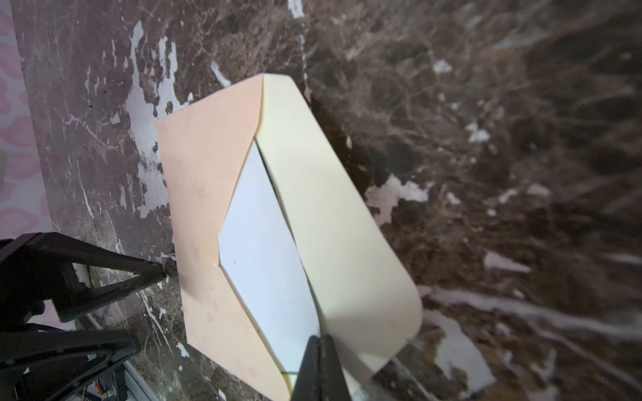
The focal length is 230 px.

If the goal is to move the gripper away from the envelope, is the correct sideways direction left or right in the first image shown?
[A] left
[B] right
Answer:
B
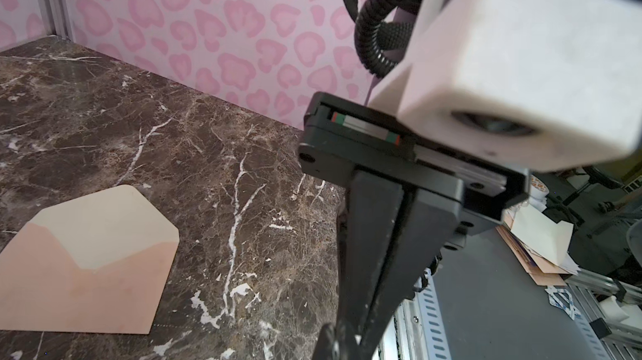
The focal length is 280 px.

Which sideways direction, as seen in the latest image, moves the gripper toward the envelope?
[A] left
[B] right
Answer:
A
